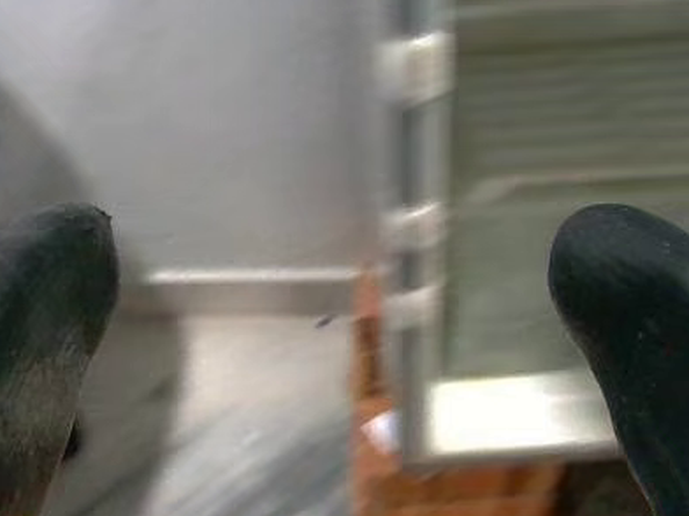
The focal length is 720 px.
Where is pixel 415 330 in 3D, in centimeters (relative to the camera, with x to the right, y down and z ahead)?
(5.6, 5.9, 59.4)

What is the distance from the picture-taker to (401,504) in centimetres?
80.9

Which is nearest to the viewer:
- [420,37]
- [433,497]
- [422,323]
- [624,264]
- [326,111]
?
[624,264]

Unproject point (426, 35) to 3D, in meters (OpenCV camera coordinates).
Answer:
(0.050, -0.136, 0.432)

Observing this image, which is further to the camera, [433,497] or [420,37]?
[433,497]

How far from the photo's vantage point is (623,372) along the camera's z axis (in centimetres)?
8.9

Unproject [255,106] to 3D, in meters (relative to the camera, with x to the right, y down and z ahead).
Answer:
(-0.122, -0.207, 0.954)

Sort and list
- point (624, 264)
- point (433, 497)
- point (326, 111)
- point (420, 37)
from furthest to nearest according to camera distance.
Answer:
point (326, 111) > point (433, 497) > point (420, 37) > point (624, 264)

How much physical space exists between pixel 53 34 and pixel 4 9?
6.8cm

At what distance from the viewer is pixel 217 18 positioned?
0.881m

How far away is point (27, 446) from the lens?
75mm

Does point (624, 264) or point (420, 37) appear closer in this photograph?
point (624, 264)

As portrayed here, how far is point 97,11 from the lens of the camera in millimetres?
873

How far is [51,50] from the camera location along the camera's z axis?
2.964ft

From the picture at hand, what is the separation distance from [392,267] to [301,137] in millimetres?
474

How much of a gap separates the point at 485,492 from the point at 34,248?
2.602 ft

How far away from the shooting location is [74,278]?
8.5cm

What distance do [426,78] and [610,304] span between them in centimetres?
37.8

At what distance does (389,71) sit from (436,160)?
0.077 meters

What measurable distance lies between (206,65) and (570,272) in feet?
2.905

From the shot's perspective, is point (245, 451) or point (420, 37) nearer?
point (420, 37)

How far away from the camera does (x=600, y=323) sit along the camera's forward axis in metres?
0.092

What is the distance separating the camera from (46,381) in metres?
0.079
